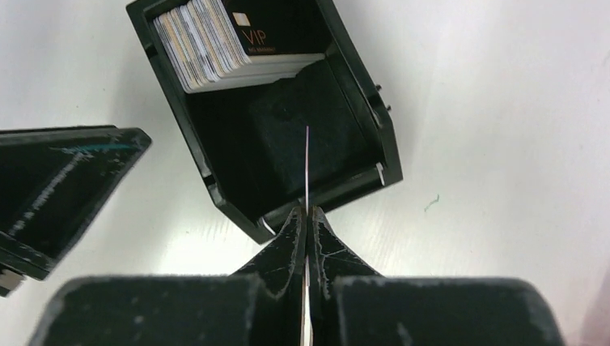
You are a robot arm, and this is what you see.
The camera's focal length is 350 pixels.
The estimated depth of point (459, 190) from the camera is 28.1 cm.
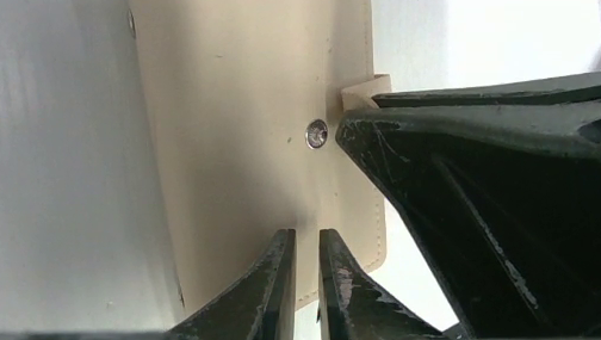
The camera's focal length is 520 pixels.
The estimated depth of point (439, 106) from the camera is 12.1 cm.
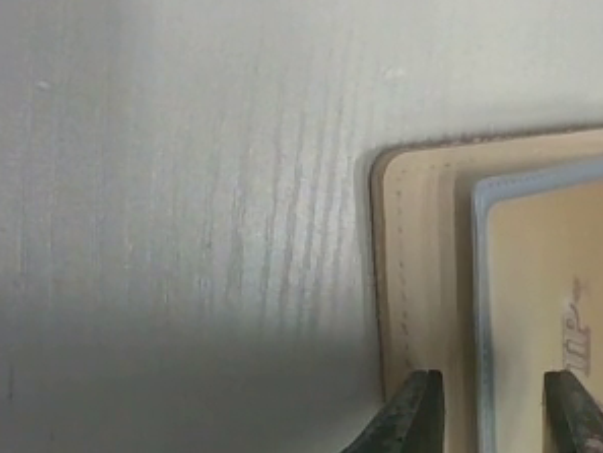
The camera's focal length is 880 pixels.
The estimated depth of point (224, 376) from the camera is 13.1 cm.
